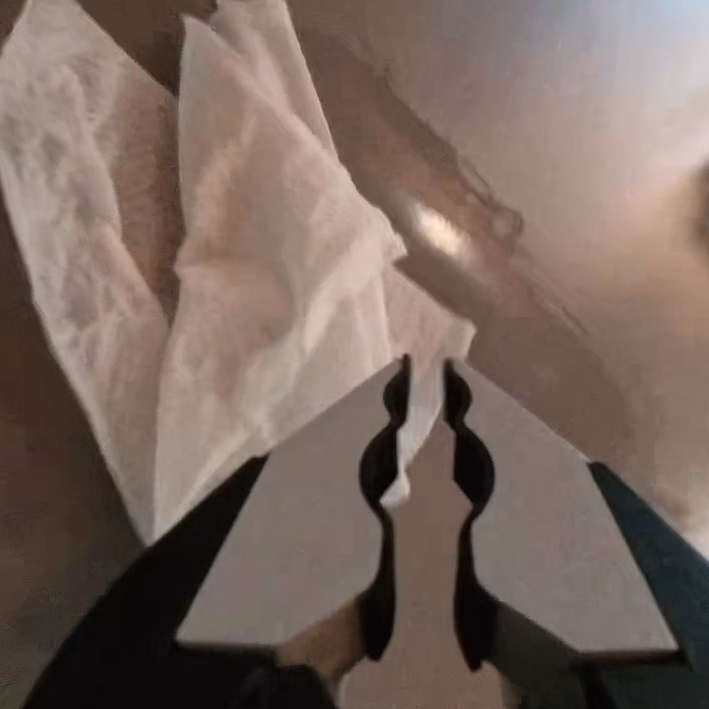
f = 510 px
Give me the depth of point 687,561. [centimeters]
6.5
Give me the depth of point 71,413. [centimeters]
16.2
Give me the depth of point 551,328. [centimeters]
25.8
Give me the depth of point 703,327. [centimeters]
32.7
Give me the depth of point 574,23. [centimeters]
31.4
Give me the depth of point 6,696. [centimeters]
14.1
